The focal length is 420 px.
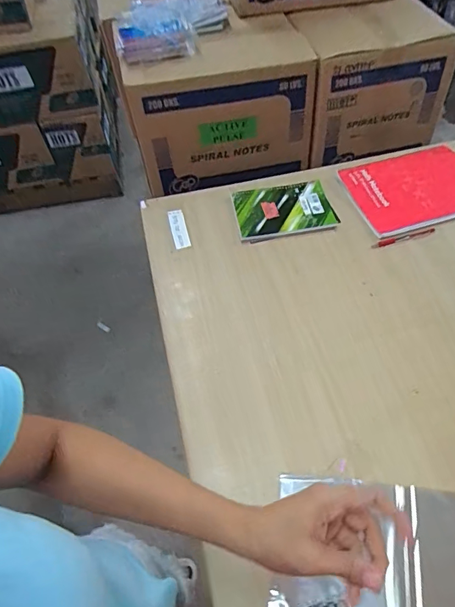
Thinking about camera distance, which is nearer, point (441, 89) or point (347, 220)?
point (347, 220)

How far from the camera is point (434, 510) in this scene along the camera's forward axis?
509mm

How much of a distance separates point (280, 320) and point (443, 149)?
0.670m

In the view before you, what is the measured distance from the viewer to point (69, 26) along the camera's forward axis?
7.902ft

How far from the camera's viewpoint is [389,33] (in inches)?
50.57

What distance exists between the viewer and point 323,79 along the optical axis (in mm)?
1035

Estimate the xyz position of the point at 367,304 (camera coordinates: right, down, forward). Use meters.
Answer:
(0.257, 0.005, 0.754)

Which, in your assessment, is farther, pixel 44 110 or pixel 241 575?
pixel 44 110

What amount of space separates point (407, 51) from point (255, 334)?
0.804m

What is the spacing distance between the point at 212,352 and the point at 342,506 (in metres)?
0.440

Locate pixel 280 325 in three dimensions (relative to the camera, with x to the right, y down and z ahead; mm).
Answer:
(94, 42, 732)

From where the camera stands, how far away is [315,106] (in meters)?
1.078

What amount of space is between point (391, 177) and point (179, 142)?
0.513m

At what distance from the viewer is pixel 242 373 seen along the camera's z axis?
712 mm

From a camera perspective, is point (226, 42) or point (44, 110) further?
point (44, 110)

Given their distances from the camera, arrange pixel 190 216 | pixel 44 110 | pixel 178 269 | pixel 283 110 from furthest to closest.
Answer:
pixel 44 110, pixel 283 110, pixel 190 216, pixel 178 269

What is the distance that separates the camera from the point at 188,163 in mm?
1140

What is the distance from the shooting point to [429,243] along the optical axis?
85.2 cm

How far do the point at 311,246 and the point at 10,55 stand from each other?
185.1 centimetres

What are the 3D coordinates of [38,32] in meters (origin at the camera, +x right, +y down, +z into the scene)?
(-0.908, -1.296, 2.308)

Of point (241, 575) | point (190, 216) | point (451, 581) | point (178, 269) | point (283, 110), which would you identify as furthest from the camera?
point (283, 110)

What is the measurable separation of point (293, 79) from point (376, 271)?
506 millimetres

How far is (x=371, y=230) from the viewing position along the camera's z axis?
2.887ft
